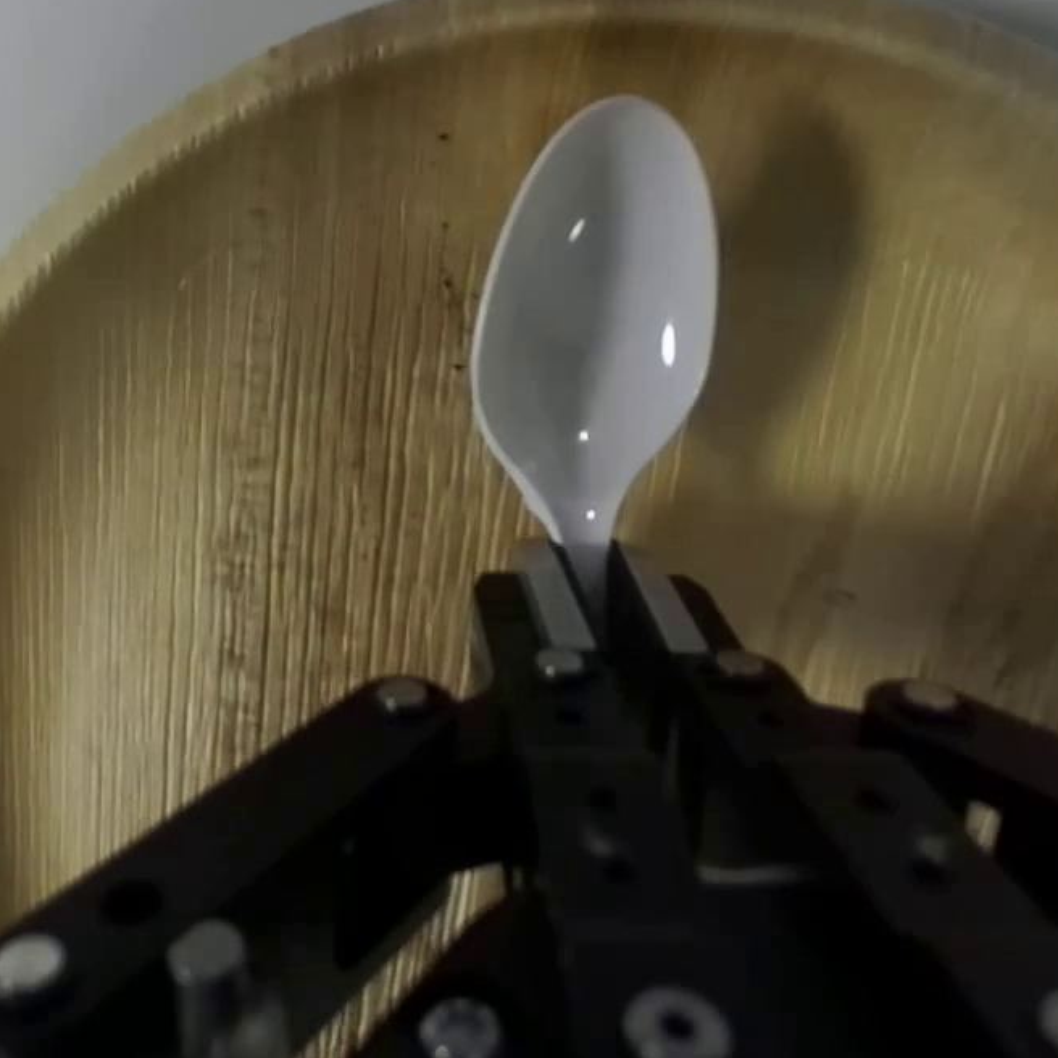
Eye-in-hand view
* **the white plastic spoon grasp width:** 3.6 cm
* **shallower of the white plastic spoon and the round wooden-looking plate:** the white plastic spoon
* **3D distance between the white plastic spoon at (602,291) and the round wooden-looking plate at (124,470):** 8.8 cm
